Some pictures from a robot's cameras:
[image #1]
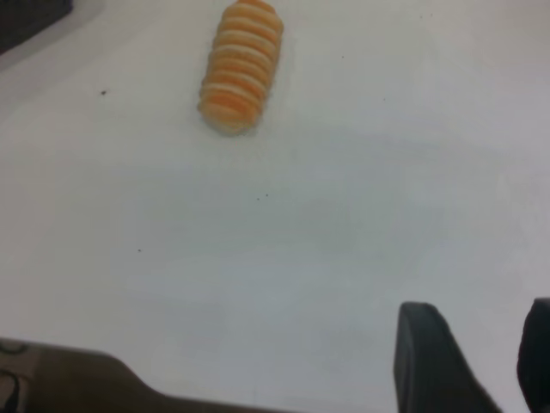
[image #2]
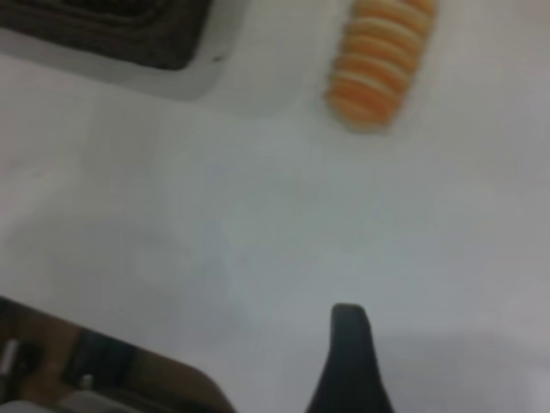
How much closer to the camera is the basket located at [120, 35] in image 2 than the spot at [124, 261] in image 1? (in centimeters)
8.0 cm
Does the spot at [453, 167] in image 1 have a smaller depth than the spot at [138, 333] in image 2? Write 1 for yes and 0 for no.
0
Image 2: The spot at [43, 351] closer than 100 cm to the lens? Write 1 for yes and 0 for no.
0
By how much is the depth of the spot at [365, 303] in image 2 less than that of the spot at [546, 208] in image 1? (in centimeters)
8.5 cm
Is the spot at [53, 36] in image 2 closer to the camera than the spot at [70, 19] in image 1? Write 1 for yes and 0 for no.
1
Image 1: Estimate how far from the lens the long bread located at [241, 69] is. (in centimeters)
roughly 47.9 cm
